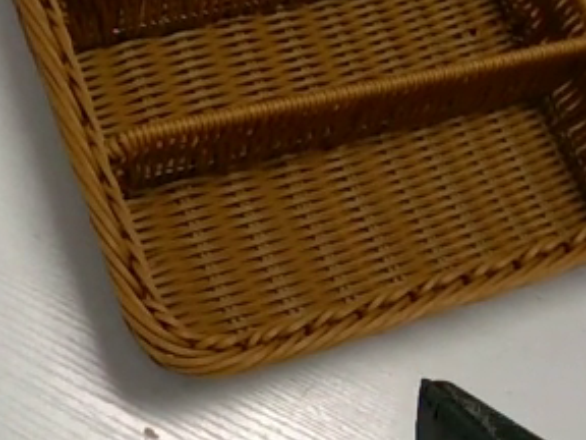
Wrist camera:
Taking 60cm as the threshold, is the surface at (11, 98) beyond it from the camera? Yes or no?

No

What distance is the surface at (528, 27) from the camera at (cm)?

Somewhere near 46.4cm.

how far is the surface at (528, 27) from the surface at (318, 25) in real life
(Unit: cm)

~11.7cm

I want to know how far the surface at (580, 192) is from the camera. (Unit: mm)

I'd estimate 450mm.

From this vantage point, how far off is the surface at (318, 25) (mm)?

Depth: 444mm.

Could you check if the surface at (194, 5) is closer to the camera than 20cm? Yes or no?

No

